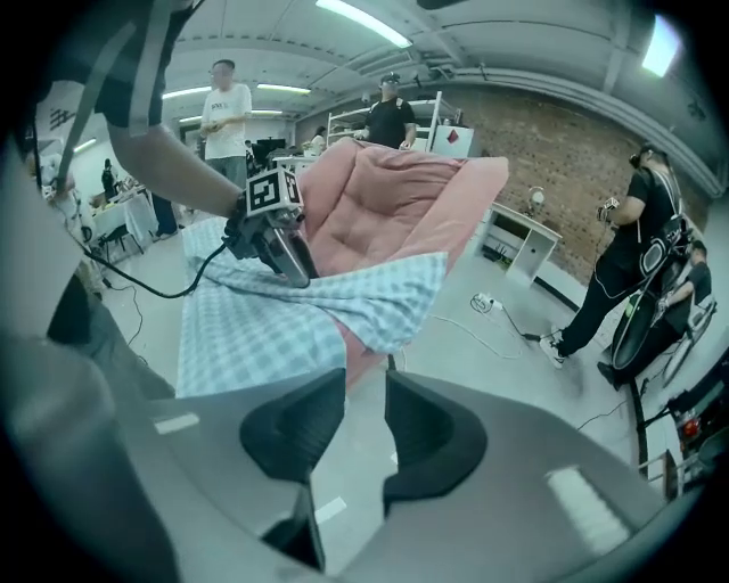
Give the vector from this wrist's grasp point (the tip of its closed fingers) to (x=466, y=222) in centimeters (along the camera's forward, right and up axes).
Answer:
(17.3, 18.8, 17.1)

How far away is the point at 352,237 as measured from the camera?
54.9 centimetres

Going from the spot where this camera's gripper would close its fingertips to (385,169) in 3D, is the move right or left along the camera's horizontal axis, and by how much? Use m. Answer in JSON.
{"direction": "right", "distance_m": 0.062}

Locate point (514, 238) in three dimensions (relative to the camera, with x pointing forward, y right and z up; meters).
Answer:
(1.897, 2.012, 0.662)

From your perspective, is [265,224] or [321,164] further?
[321,164]

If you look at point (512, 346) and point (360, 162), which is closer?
point (360, 162)

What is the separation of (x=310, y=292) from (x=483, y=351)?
1.065m

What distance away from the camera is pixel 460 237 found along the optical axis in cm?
27.7

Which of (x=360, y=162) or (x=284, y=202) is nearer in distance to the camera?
(x=284, y=202)

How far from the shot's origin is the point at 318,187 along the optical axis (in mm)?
564

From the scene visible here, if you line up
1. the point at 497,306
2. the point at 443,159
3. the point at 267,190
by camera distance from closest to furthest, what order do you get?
1. the point at 267,190
2. the point at 443,159
3. the point at 497,306

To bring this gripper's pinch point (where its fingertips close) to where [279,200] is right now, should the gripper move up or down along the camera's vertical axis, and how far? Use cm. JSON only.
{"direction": "up", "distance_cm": 18.5}

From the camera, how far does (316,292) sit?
25.7 cm

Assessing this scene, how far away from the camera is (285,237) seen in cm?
26.5

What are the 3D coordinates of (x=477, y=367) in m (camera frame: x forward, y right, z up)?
(0.790, 0.597, -0.438)

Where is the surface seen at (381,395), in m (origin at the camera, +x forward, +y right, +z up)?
(0.645, 0.055, -0.455)

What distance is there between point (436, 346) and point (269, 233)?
922 mm

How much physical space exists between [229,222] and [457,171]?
0.536m

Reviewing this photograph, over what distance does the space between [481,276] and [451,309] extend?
833 millimetres

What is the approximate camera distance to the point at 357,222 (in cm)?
55.1

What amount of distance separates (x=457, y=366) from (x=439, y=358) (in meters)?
0.107

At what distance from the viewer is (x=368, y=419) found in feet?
1.847

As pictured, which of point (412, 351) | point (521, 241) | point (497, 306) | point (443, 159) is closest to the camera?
point (443, 159)

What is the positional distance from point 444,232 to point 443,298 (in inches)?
41.35

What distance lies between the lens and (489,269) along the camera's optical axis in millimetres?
1822

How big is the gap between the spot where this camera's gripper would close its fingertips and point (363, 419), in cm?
64.4

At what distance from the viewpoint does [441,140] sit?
1.771 meters
